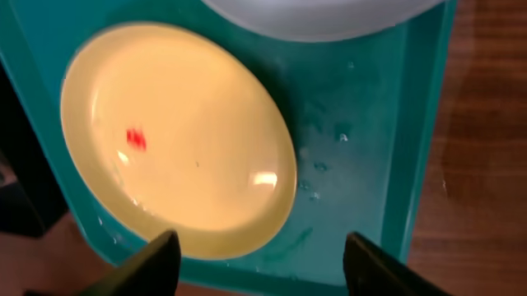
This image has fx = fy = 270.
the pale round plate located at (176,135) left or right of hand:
Left
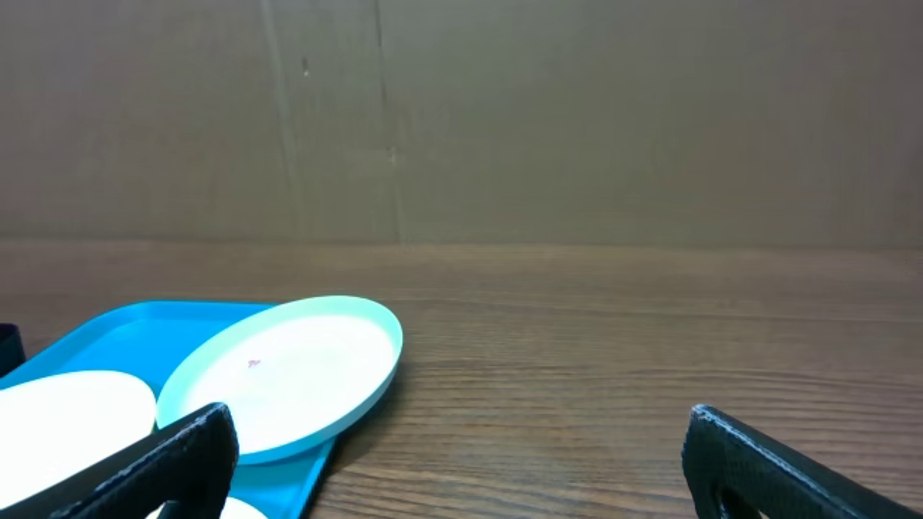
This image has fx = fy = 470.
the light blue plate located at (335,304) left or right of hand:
Left
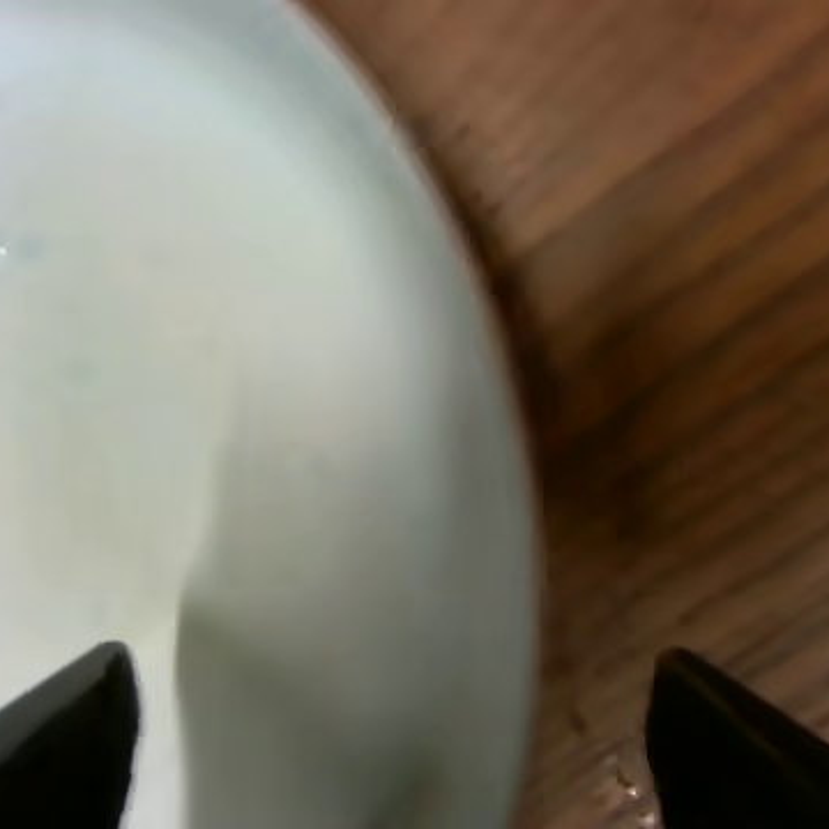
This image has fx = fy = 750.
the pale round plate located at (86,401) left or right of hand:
Left
